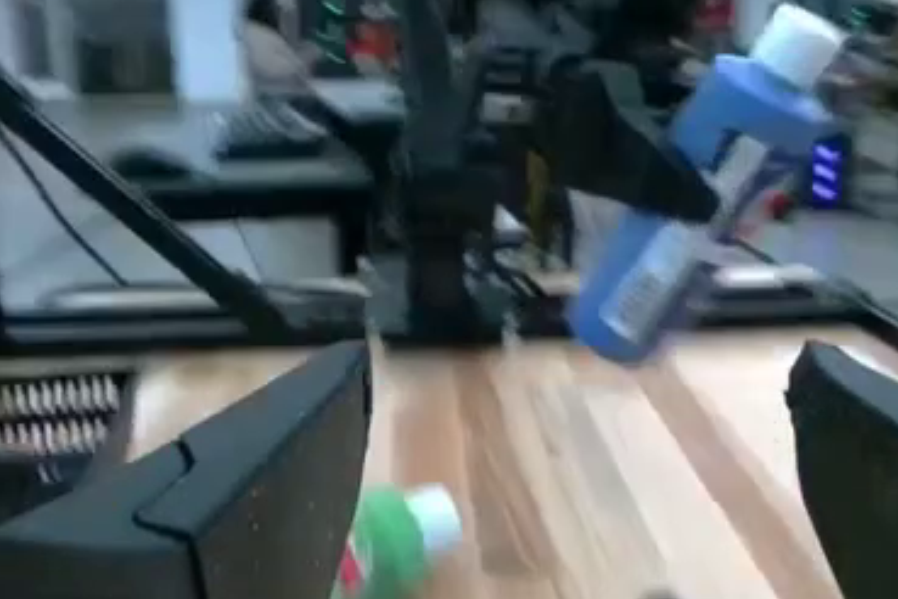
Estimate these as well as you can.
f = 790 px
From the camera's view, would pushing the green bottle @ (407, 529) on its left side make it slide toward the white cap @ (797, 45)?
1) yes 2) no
1)

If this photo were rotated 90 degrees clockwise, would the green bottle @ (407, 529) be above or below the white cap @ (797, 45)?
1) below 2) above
2)

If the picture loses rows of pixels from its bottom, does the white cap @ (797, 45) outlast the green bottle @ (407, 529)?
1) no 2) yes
2)

